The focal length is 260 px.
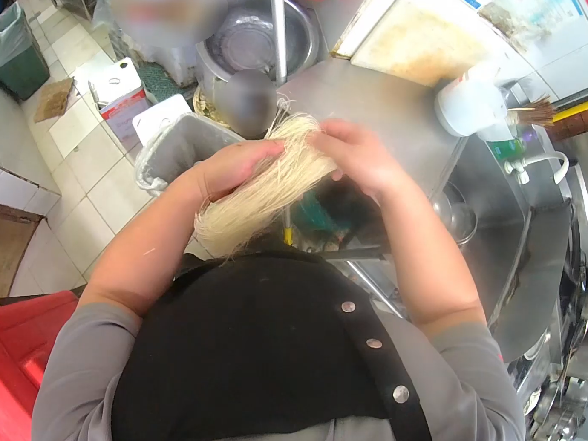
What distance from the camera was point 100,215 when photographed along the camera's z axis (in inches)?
40.92

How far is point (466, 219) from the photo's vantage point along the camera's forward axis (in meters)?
0.852

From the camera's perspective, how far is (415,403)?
147 millimetres

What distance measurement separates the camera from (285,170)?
330mm

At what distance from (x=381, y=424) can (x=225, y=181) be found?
0.982 feet

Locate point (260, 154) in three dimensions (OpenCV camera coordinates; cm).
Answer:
(-4.0, -8.2, 31.4)

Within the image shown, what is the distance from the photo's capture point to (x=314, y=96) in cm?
51.9

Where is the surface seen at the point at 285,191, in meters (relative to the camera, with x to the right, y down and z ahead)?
(-0.011, -0.037, 0.332)

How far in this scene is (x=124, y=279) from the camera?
25.3 centimetres

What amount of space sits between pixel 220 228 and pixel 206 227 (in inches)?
0.79

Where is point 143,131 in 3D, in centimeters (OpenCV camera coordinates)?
(-58.8, -35.7, 86.7)

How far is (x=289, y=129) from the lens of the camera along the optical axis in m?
0.331

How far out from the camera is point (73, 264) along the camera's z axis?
1.020 m

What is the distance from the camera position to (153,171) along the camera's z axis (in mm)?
696
